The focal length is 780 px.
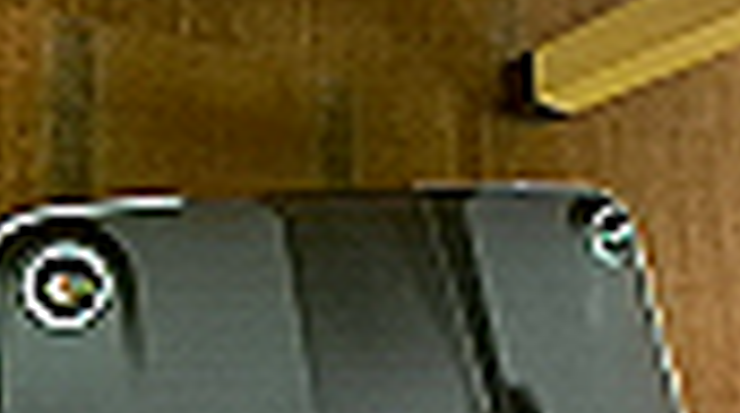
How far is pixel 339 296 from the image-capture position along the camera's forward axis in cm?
67.4

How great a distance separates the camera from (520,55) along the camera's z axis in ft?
3.956

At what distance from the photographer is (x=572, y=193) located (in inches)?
31.72

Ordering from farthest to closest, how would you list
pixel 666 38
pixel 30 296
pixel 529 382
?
1. pixel 666 38
2. pixel 529 382
3. pixel 30 296

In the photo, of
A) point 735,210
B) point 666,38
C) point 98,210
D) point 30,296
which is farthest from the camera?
point 735,210

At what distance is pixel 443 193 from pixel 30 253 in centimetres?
37.9

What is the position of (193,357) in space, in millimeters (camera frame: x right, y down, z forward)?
(-128, 109, 564)

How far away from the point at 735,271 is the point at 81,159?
111.1cm

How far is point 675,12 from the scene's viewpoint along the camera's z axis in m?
0.931

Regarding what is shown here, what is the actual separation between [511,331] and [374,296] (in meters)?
0.133

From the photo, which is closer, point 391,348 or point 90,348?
point 90,348

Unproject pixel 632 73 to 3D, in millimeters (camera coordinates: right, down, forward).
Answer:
(339, -172, 1013)

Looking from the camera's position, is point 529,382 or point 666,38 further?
point 666,38

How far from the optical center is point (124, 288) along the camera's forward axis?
0.555m

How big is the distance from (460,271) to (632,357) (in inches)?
8.41

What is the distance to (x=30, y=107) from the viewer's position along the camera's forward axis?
81.3 centimetres

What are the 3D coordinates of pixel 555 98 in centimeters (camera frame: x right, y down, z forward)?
(26.1, -15.1, 110.4)

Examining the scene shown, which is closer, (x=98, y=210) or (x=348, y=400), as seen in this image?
(x=98, y=210)

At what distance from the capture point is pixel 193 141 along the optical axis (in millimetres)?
901

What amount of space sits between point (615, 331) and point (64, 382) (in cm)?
52.5

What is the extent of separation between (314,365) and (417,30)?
61.3 cm

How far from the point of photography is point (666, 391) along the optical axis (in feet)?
2.639

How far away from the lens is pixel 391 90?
106.3cm
